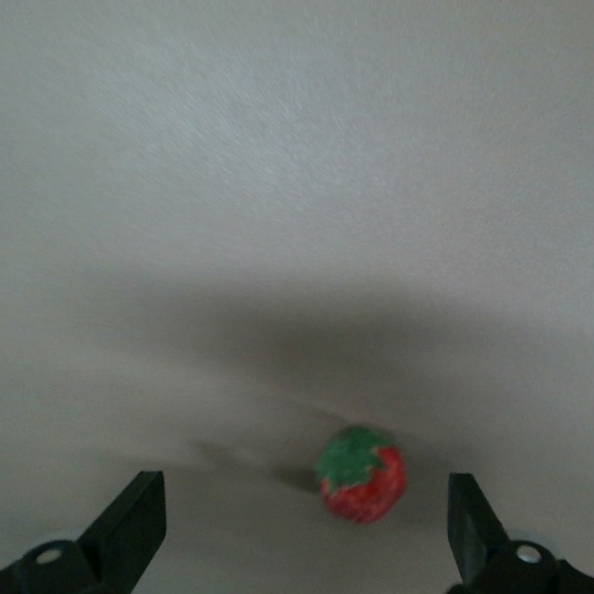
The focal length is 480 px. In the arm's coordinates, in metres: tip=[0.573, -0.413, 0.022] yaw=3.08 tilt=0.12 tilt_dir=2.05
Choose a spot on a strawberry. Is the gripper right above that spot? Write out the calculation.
Strawberry: pixel (360, 469)
Where the gripper would land: (307, 444)
Gap right in the picture ≈ 0.019 m
Gap up in the picture ≈ -0.002 m
Picture right, in the arm's axes = (cos(yaw), sin(yaw)) = (cos(3.08), sin(3.08)) = (-0.998, 0.062)
Picture up, in the arm's axes = (-sin(yaw), cos(yaw)) = (-0.062, -0.998)
Move = gap right · picture right + gap up · picture up = 0.019 · (-0.998, 0.062) + (-0.002) · (-0.062, -0.998) = (-0.019, 0.003) m
Goal = tip + move = (0.573, -0.413) + (-0.019, 0.003) = (0.554, -0.410) m
Distance to move = √((-0.019)² + 0.003²) = 0.019 m
Lined up (within 0.02 m)? 0.019 < 0.02, so yes
